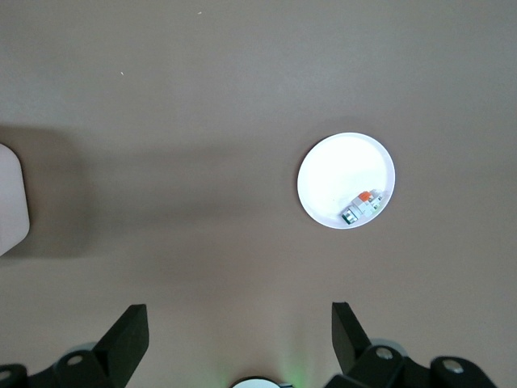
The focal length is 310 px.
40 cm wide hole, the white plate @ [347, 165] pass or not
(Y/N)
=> Y
